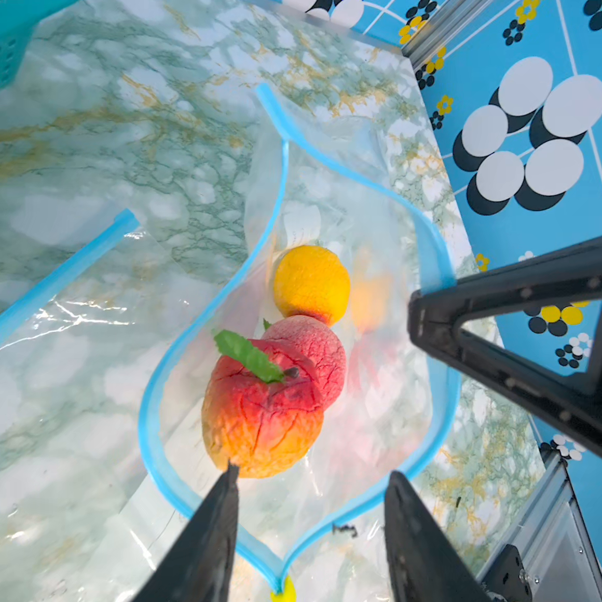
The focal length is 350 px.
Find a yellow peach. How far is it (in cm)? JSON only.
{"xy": [312, 283], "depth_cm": 26.5}
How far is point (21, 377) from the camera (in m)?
0.23
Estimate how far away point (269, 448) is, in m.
0.16
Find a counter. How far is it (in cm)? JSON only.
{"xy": [50, 162], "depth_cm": 26.4}
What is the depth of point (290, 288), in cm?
26.8
